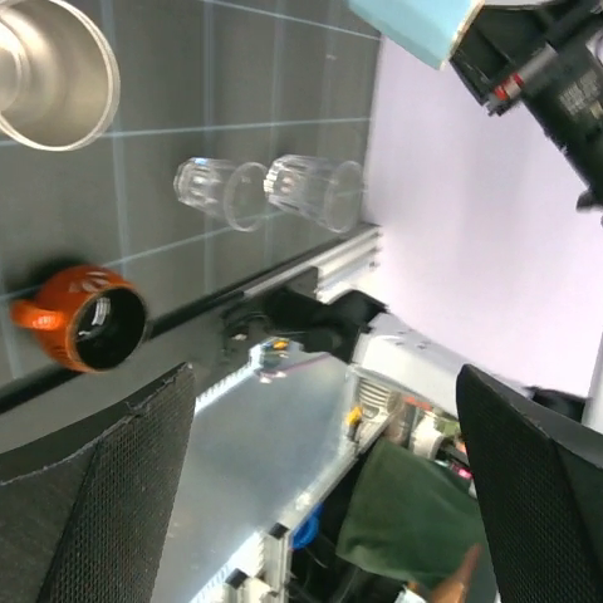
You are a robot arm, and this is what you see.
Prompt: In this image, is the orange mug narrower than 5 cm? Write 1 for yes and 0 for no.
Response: 0

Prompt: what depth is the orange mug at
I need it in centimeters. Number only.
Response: 41.4

